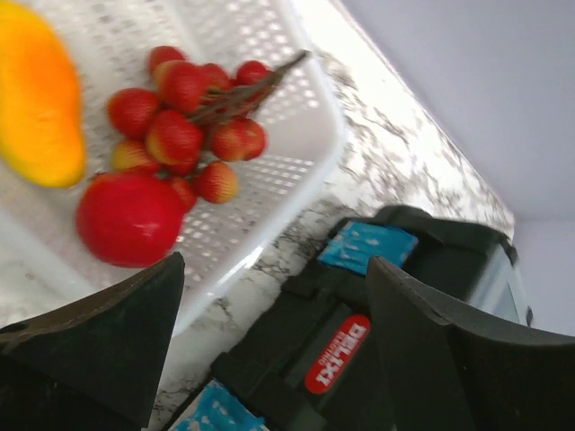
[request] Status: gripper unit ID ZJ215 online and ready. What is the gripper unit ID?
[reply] The gripper unit ID is ZJ215.
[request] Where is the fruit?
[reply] The fruit is in the white plastic basket.
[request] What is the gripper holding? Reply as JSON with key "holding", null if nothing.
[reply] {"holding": null}
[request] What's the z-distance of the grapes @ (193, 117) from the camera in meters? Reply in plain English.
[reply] 0.276 m from the camera.
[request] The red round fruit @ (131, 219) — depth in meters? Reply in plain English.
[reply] Estimated at 0.244 m.
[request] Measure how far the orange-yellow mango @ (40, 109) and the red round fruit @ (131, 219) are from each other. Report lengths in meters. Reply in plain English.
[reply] ~0.088 m
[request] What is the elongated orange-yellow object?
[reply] It looks like a mango.
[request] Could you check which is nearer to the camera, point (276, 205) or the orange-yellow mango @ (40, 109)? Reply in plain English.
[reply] The orange-yellow mango @ (40, 109) is the nearer one.
